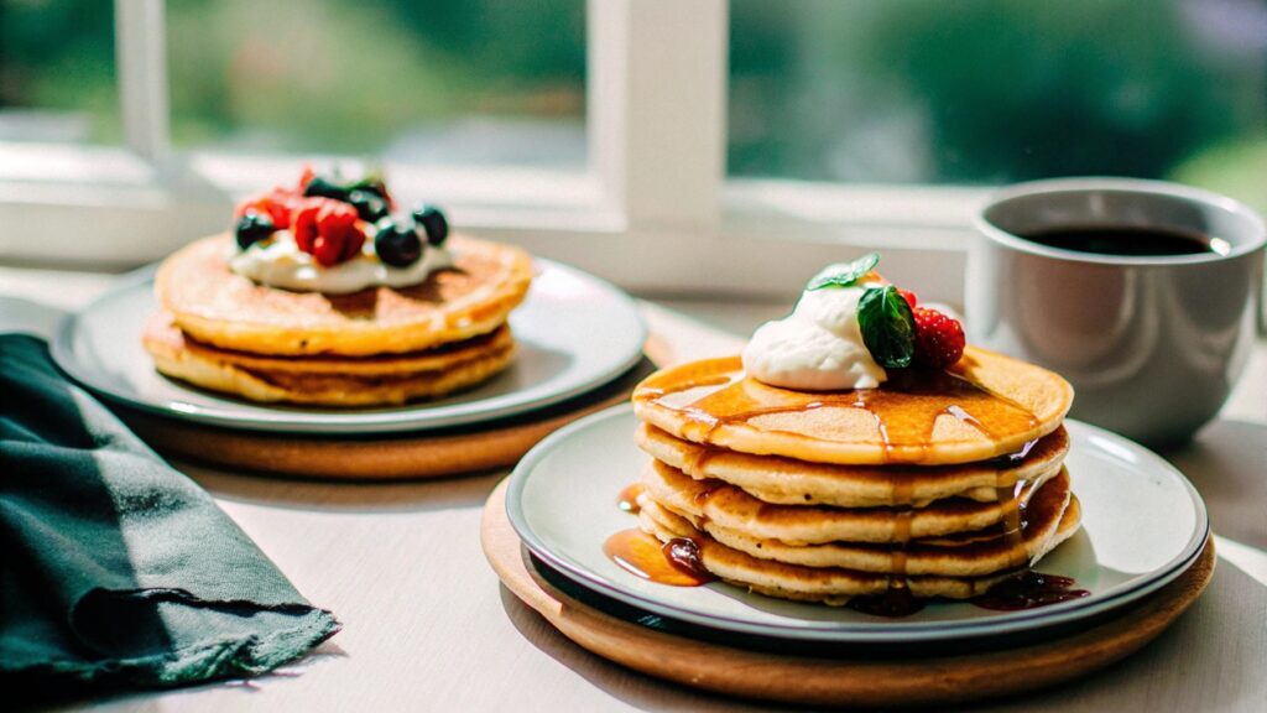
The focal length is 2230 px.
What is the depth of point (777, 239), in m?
1.05
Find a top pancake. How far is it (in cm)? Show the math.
Pixel: (861, 415)
Endpoints: (637, 411), (1067, 411)
Span in pixels = 1067 - 637 = 430 px
True span ~ 13.2 cm
Distance from the camera = focal length * true span / span in pixels = 2230 * 13.2 / 430 = 68.5 cm
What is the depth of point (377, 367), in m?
0.84
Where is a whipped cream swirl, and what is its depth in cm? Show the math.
Pixel: (329, 277)
Endpoints: (230, 265), (452, 265)
Span in pixels = 452 - 230 = 222 px
True span ~ 8.8 cm
Distance from the camera = focal length * true span / span in pixels = 2230 * 8.8 / 222 = 88.4 cm
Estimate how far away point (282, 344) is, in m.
0.83
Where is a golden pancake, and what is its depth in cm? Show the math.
Pixel: (829, 577)
Endpoints: (642, 527), (1064, 540)
Span in pixels = sqrt((1064 - 642)**2 + (540 - 527)**2) = 422 px
True span ~ 12.6 cm
Distance from the camera = focal length * true span / span in pixels = 2230 * 12.6 / 422 = 66.6 cm
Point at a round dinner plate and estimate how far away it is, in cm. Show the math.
Pixel: (1099, 553)
Endpoints: (516, 527), (1200, 548)
Span in pixels = sqrt((1200 - 516)**2 + (548 - 527)**2) = 684 px
True span ~ 21.7 cm
Distance from the camera = focal length * true span / span in pixels = 2230 * 21.7 / 684 = 70.7 cm
